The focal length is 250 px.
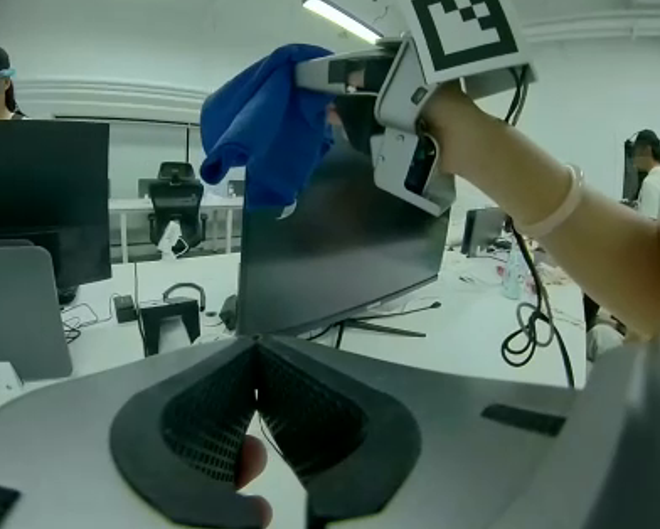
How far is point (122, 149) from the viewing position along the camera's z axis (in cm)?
217.5

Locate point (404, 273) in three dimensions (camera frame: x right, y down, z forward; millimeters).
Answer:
(174, 23, 614)

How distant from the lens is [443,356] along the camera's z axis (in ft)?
1.940

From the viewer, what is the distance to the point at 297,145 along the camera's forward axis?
0.791 ft

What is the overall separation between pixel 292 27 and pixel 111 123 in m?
2.740

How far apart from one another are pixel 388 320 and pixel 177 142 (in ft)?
11.038

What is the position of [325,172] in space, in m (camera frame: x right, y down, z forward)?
(-0.002, -0.130, 0.352)

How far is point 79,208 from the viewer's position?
34.3 cm

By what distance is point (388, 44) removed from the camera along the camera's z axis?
0.456ft

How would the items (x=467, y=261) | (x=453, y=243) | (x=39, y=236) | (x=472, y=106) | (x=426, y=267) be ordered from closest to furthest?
(x=472, y=106), (x=39, y=236), (x=426, y=267), (x=467, y=261), (x=453, y=243)

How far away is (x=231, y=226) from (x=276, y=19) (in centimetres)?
281.3

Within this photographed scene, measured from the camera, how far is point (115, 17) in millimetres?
1261

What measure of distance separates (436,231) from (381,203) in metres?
0.279

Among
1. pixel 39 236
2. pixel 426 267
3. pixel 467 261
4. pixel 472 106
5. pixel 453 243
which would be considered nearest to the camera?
pixel 472 106

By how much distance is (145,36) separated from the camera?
1.594 m

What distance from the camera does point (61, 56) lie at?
3.506ft

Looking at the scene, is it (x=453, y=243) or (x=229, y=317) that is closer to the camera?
(x=229, y=317)

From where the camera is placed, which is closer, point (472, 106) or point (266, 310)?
point (472, 106)

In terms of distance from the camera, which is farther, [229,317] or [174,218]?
[174,218]

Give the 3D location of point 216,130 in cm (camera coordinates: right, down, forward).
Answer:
(-11.9, -14.6, 23.1)

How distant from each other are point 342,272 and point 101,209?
507 mm

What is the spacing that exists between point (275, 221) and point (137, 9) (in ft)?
11.540

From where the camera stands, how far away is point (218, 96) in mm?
224
